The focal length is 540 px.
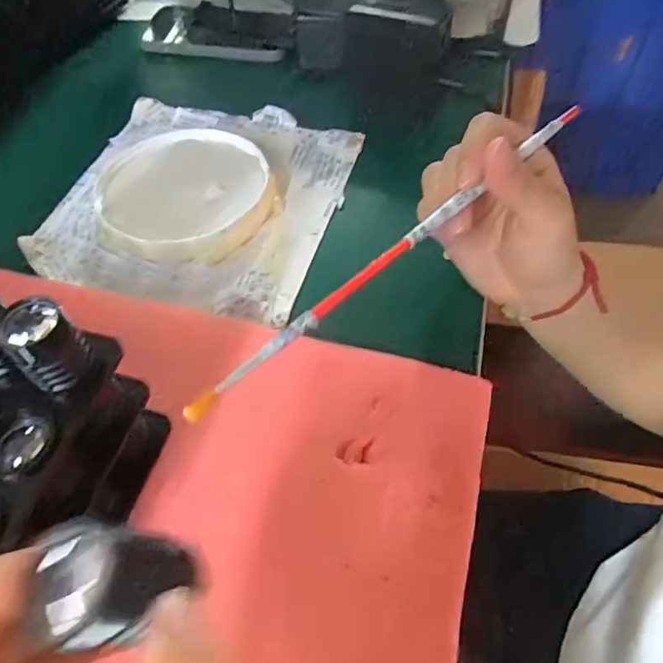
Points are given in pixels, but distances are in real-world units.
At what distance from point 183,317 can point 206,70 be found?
0.327 meters

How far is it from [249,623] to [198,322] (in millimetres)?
164

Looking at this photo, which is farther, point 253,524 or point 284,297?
point 284,297

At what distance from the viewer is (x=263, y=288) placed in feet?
1.114

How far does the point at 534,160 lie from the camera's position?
0.273 meters

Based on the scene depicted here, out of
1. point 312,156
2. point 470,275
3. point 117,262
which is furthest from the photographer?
point 312,156

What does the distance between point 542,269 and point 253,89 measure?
388mm

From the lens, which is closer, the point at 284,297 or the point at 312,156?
the point at 284,297

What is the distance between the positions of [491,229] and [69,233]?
10.99 inches

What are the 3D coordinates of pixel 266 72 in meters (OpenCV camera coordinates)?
(-0.063, -0.252, 0.519)

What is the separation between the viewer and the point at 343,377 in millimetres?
274

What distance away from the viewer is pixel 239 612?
0.232 metres

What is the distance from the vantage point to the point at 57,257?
36.3cm

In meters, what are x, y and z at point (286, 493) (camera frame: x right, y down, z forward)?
(-0.021, 0.077, 0.257)

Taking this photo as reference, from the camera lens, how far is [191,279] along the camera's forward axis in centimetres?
34.2

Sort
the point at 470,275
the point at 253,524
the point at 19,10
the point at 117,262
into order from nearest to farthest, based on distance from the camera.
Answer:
the point at 253,524, the point at 470,275, the point at 117,262, the point at 19,10

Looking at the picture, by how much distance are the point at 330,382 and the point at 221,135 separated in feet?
0.757

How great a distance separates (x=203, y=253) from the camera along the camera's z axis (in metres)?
0.346

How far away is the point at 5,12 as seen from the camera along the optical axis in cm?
49.2

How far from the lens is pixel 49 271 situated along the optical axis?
1.170ft

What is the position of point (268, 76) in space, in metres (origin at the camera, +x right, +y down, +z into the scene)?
(-0.062, -0.250, 0.523)

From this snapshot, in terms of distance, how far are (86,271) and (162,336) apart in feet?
0.260

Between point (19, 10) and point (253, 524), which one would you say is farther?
point (19, 10)
